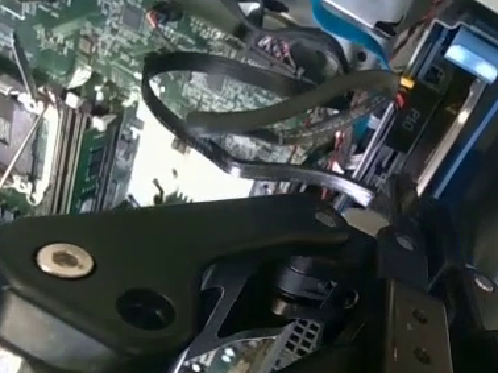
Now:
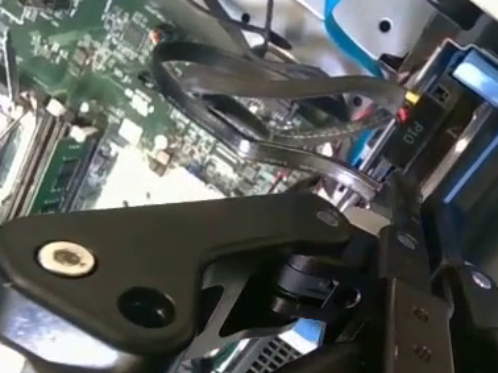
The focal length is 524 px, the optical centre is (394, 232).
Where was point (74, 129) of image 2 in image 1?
[94, 120]
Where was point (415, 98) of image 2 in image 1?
[410, 83]
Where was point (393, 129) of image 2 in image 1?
[392, 114]
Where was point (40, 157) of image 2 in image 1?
[69, 148]
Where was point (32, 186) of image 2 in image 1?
[67, 176]
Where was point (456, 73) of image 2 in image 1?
[448, 54]
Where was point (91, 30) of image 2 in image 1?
[90, 17]
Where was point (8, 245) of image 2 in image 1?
on the gripper
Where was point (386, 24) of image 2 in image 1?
out of view
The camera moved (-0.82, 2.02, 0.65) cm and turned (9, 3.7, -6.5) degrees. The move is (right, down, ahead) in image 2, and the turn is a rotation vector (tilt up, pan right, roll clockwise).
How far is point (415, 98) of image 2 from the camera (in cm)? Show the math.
In image 1: (410, 83)
Lens distortion: small
With the camera's turn undone = (410, 83) rotated by (-9, -3.7, 6.5) degrees = (388, 170)
Parallax in y = 170 - 98 = 72 px
Pixels from centre = 170 - 232 = -62 px
Depth = (focal length × move down - pixels from centre × move ahead) / parallax = (524 × 2.02 - (-62) × 0.65) / 72 = (1058.48 - (-40.3)) / 72 = 1098.78 / 72 = 15.3 cm
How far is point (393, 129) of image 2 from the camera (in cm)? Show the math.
In image 1: (392, 114)
Lens distortion: small
With the camera's turn undone = (392, 114) rotated by (-9, -3.7, 6.5) degrees = (367, 197)
Parallax in y = 197 - 129 = 68 px
Pixels from centre = 197 - 232 = -35 px
Depth = (focal length × move down - pixels from centre × move ahead) / parallax = (524 × 2.02 - (-35) × 0.65) / 68 = (1058.48 - (-22.75)) / 68 = 1081.23 / 68 = 15.9 cm
